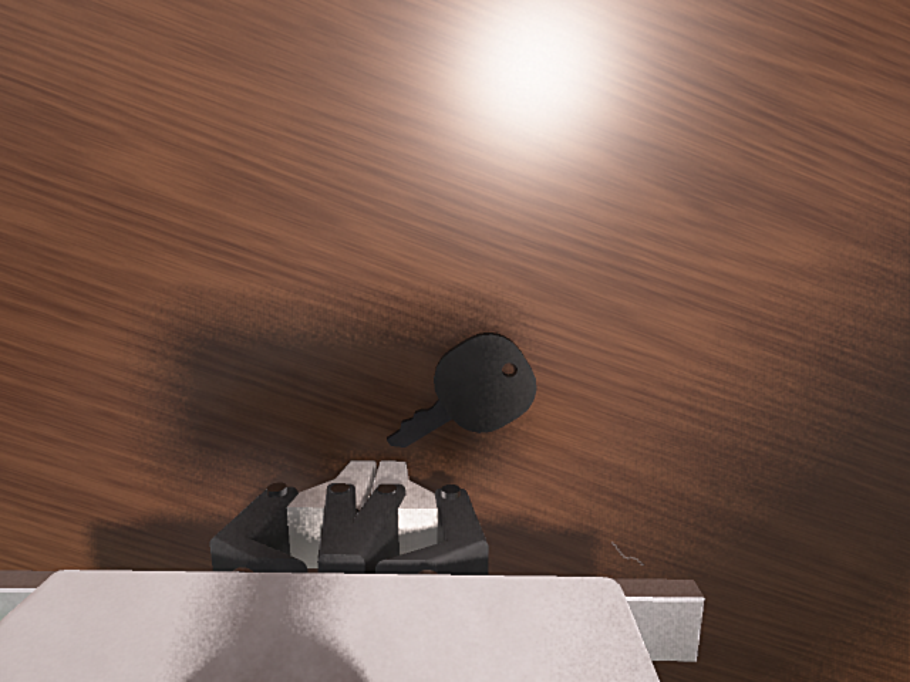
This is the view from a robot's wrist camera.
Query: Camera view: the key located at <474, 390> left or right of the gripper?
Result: Right
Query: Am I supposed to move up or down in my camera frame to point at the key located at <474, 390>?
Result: Up
